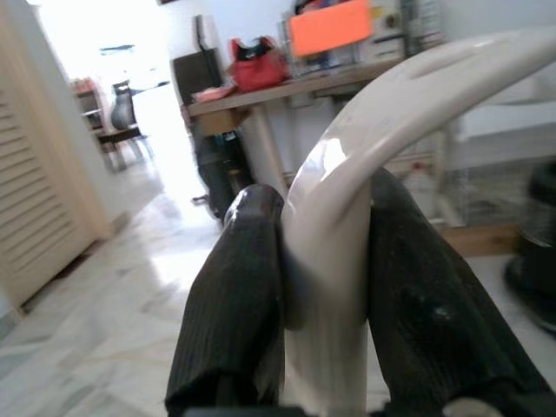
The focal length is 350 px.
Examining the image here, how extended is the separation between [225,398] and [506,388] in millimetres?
66

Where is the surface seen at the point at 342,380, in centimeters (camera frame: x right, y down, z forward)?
(1.6, 4.4, 8.6)

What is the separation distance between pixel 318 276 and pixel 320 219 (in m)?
0.013

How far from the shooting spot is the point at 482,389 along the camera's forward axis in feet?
0.271

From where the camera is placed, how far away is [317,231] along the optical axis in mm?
65

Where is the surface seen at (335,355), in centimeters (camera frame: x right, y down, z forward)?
(1.3, 3.5, 8.1)

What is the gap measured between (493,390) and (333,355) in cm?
3.8

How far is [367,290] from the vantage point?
7.4 cm

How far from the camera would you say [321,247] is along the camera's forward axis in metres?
0.066

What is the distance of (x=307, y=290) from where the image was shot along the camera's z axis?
73 mm

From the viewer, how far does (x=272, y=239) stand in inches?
2.73

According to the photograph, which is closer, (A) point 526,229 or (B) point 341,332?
(B) point 341,332

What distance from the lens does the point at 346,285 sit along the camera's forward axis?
0.232ft

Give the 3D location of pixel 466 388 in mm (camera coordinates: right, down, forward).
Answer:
(45, 45, 84)

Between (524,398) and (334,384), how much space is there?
50 millimetres

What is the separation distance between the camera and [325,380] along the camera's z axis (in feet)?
0.277

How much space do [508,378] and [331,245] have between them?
5.6cm

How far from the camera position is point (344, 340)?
79 mm
